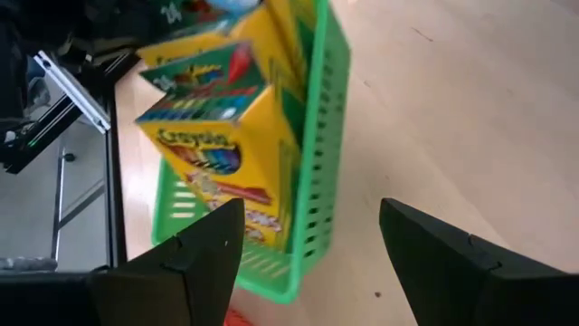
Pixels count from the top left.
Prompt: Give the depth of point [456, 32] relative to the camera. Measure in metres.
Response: 0.246

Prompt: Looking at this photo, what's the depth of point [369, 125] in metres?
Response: 0.253

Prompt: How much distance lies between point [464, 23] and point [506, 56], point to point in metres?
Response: 0.048

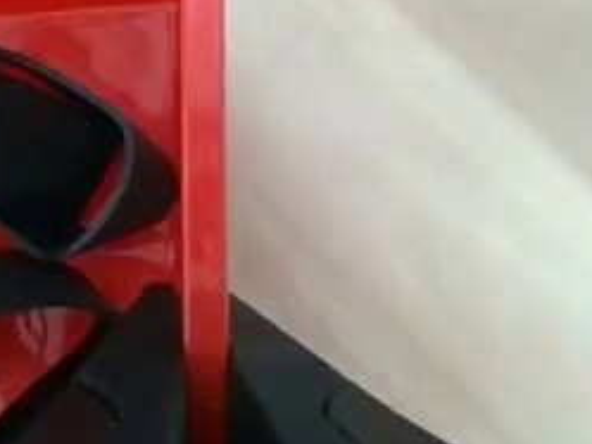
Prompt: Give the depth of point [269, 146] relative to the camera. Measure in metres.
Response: 0.161

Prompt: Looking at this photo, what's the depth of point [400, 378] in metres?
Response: 0.162

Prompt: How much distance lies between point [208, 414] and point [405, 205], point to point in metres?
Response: 0.091

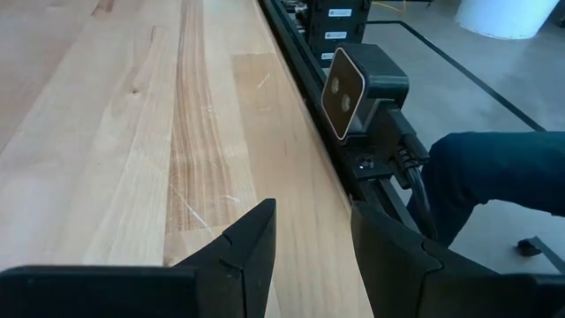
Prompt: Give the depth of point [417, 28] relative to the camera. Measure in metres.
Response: 2.082

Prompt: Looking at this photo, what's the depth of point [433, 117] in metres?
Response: 1.286

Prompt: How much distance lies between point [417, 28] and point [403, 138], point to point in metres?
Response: 2.350

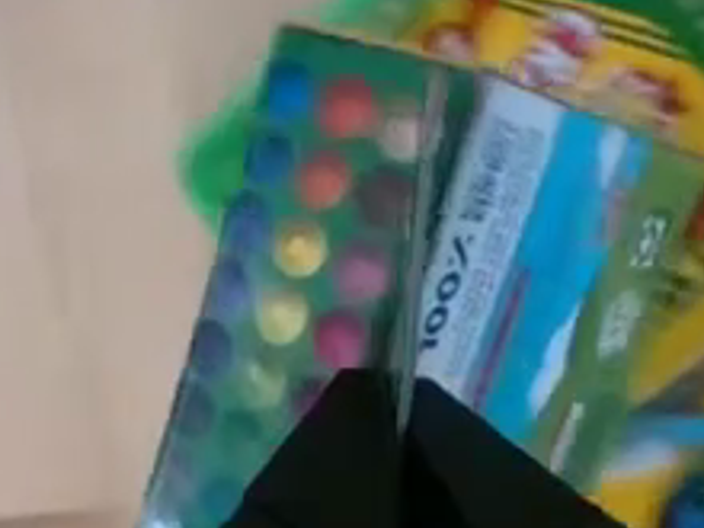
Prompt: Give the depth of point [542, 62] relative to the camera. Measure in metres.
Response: 0.261

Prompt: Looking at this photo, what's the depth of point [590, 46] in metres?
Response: 0.258

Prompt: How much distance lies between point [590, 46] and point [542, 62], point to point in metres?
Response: 0.012

